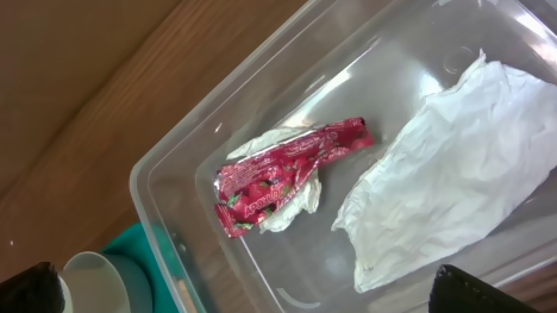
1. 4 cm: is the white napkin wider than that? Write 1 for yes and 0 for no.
1
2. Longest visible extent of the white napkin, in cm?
About 17.9 cm
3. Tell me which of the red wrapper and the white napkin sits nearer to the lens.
The white napkin
